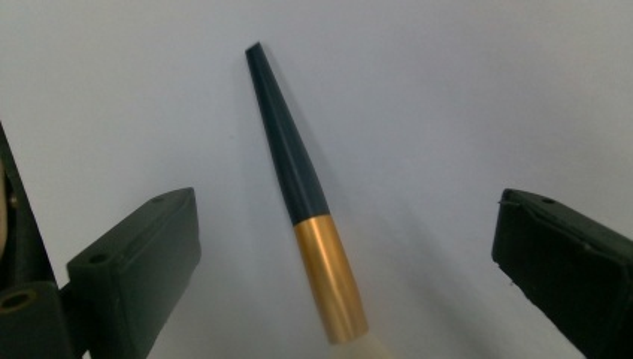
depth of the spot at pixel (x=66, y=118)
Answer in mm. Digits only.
171
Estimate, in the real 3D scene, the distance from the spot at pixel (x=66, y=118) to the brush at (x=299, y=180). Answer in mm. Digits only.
133
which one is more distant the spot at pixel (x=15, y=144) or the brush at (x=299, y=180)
spot at pixel (x=15, y=144)
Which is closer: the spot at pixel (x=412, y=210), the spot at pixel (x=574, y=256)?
spot at pixel (x=574, y=256)
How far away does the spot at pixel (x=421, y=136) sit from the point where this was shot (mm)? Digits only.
151
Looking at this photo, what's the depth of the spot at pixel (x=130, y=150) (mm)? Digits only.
163
